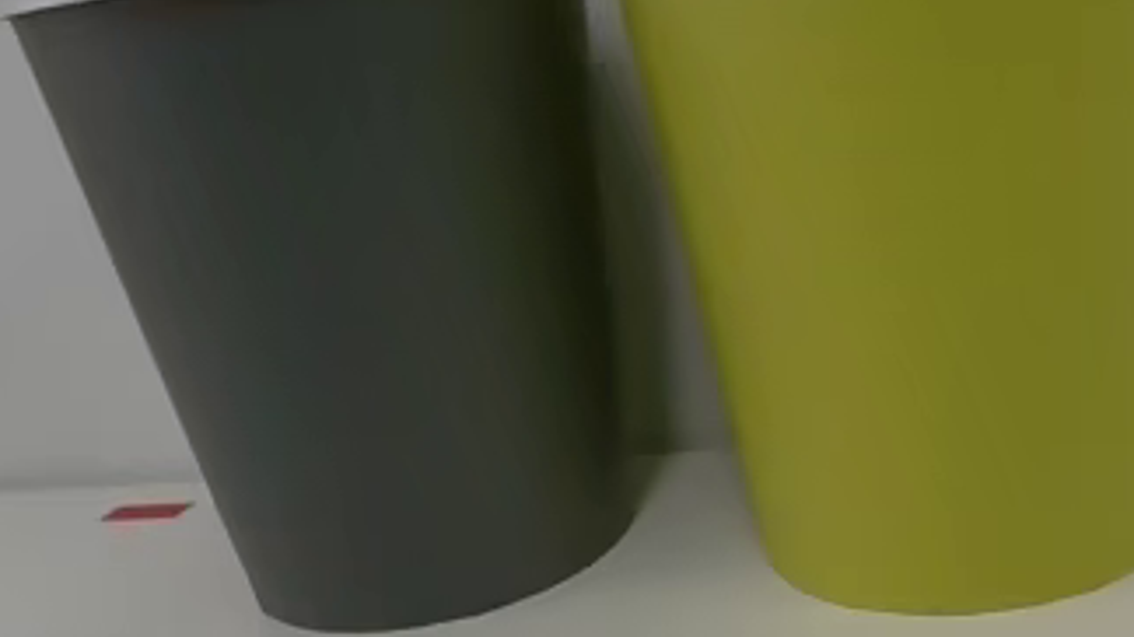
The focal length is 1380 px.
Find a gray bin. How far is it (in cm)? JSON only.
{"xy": [369, 267], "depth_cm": 45.1}
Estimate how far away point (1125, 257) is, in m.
0.418
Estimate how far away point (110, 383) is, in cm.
70.9
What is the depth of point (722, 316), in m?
0.461
